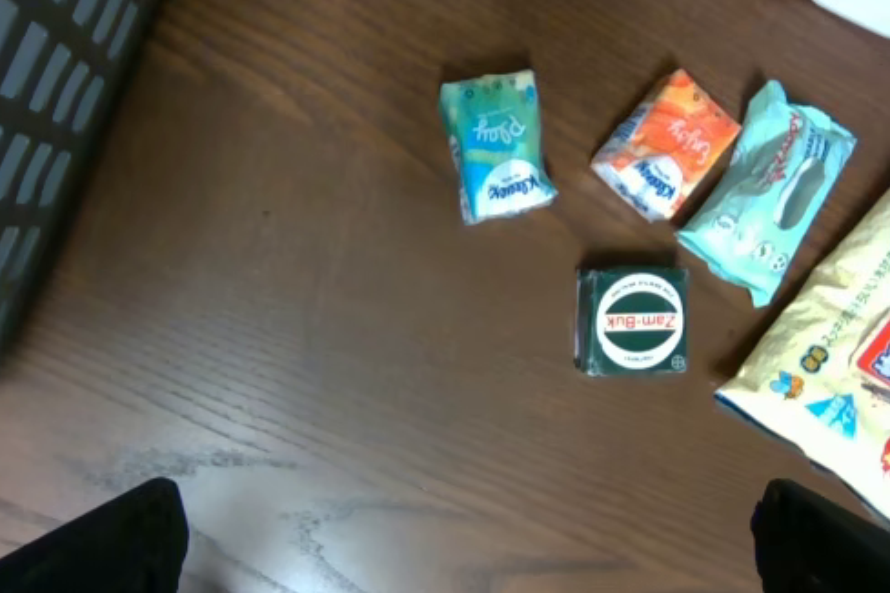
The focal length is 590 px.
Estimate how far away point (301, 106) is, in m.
0.323
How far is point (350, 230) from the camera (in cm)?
33.3
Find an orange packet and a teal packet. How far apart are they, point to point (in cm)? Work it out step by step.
Orange packet: at (668, 142), depth ≈ 33.2 cm
Teal packet: at (745, 231), depth ≈ 34.1 cm
Offset across the image ≈ 6.8 cm
Depth offset = 34.1 - 33.2 = 0.9 cm
Straight-line distance = √(offset across the image² + depth offset²) = √(6.8² + 0.9²) = 6.9 cm
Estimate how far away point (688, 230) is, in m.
0.346
